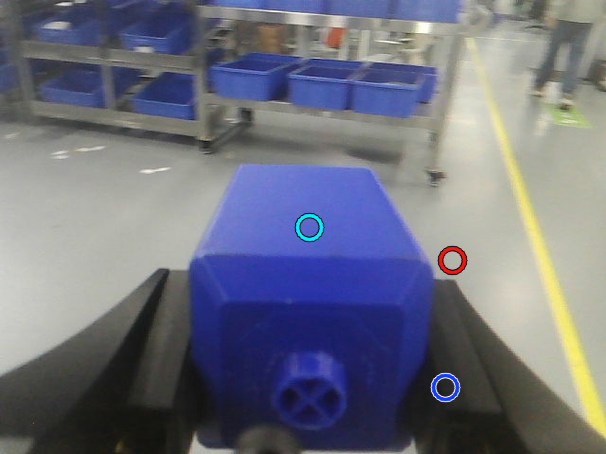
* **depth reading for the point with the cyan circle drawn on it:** 0.096 m
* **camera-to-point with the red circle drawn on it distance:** 1.919 m
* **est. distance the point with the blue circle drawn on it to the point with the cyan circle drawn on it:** 0.038 m
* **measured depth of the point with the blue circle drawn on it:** 0.077 m
